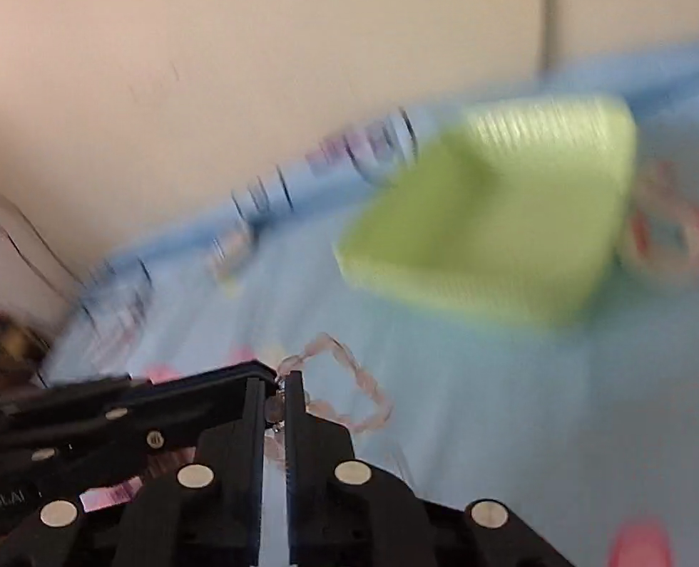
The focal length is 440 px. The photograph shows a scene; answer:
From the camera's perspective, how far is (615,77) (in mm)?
287

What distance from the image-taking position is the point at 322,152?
17.77 inches

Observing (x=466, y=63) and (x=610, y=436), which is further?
(x=466, y=63)

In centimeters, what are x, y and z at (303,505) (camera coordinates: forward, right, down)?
(7.0, -0.7, 3.9)

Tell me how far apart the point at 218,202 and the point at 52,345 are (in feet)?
1.838

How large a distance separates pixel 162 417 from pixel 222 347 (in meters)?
0.279

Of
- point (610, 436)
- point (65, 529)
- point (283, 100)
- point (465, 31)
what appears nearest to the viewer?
point (65, 529)

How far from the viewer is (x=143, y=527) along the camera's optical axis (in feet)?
0.187

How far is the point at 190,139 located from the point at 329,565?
52.5 cm

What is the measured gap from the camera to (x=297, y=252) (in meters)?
0.434

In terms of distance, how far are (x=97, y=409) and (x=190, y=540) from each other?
0.107 meters

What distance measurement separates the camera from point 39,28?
0.393 m

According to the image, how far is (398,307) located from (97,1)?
1.527ft

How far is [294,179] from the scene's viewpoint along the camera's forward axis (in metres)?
0.461

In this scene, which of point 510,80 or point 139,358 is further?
point 139,358

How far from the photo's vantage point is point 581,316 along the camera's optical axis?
0.217 m

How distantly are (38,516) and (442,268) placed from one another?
28.4 cm

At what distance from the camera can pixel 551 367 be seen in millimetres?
208

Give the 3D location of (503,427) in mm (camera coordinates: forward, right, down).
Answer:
(200, 78, 70)

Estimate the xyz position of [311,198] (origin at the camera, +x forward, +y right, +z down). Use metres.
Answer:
(0.464, -0.040, -0.091)

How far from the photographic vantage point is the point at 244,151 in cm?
49.2

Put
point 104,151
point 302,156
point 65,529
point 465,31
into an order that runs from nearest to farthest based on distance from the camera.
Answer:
point 65,529, point 465,31, point 302,156, point 104,151

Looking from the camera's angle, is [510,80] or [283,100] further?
[283,100]
